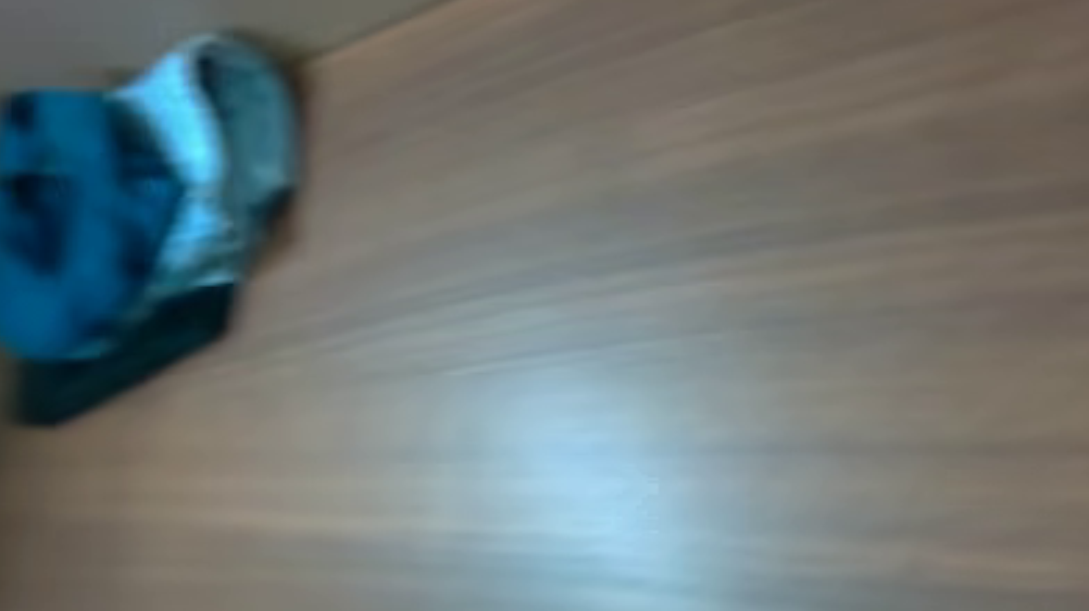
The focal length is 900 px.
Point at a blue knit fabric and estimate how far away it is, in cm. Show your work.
Pixel: (73, 209)
Endpoints: (35, 360), (104, 97)
Apparent span = √((104 − 35)² + (360 − 97)²) = 272 px
Physical span ≈ 21.4 cm
Depth = focal length × physical span ÷ apparent span = 900 × 21.4 ÷ 272 = 70.8 cm
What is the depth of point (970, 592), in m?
0.348
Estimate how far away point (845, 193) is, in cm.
41.8
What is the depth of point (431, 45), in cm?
62.9
